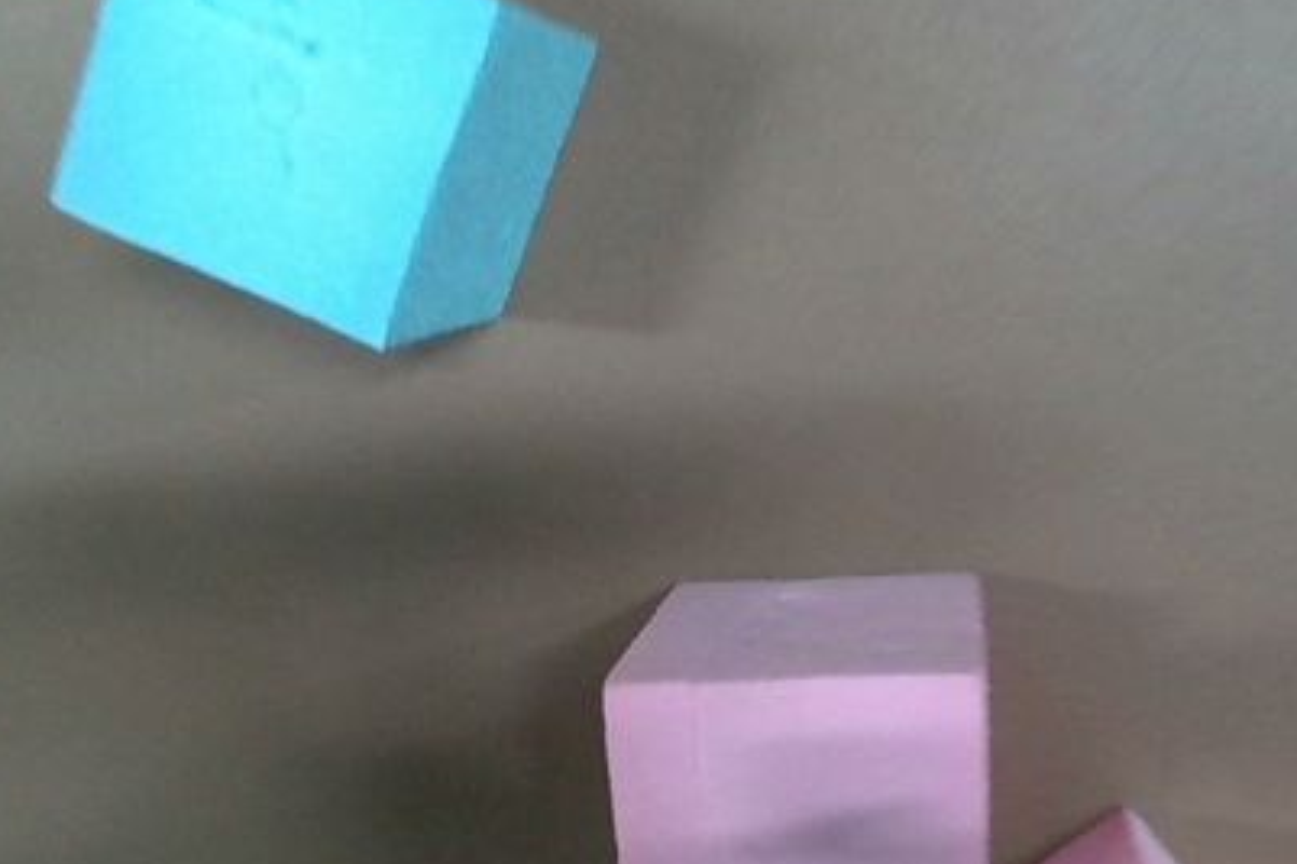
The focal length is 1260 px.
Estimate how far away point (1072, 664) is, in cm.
25.9
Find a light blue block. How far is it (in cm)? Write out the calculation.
Position in the image: (315, 118)
Endpoints: (99, 26), (534, 211)
Apparent size = sqrt((534 - 99)^2 + (211 - 26)^2) = 473 px
Real size ≈ 7.7 cm
Distance from the camera = focal length * real size / apparent size = 1260 * 7.7 / 473 = 20.5 cm
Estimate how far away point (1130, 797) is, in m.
0.26
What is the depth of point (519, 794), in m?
0.28
